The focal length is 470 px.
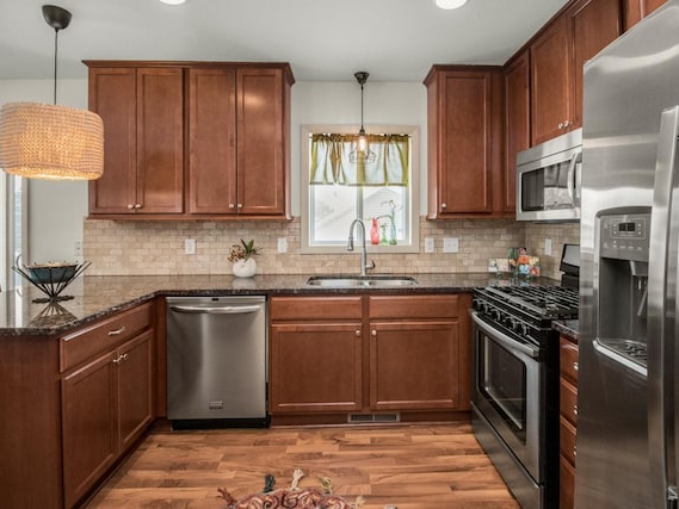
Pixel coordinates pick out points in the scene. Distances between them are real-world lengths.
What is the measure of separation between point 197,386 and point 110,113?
1.96 metres

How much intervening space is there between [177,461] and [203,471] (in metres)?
0.21

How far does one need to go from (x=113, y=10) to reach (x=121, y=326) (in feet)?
5.59

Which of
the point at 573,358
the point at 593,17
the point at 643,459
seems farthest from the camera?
the point at 593,17

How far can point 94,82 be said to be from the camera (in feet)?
10.7

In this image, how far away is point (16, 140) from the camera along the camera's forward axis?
2224mm

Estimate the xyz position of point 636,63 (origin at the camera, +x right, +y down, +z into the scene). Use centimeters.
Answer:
(71, -46, 110)

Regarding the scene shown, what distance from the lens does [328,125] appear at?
3.64 meters

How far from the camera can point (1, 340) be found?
182 cm

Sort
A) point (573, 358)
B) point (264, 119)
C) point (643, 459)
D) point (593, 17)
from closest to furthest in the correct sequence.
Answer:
point (643, 459) → point (573, 358) → point (593, 17) → point (264, 119)

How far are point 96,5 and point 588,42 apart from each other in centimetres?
253

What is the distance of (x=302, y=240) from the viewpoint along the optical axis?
365 centimetres

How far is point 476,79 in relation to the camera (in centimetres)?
330

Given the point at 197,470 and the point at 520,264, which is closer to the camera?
the point at 197,470

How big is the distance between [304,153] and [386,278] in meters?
1.16

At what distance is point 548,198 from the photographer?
2.48m

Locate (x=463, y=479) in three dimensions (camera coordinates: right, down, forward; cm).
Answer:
(63, 114, 234)

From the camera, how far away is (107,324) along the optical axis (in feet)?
7.46

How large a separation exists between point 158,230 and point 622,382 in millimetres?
3294

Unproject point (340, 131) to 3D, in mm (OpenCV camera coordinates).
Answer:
(11, -962, 3645)

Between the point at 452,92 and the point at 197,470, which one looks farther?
the point at 452,92

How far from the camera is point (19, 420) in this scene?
1.84 meters
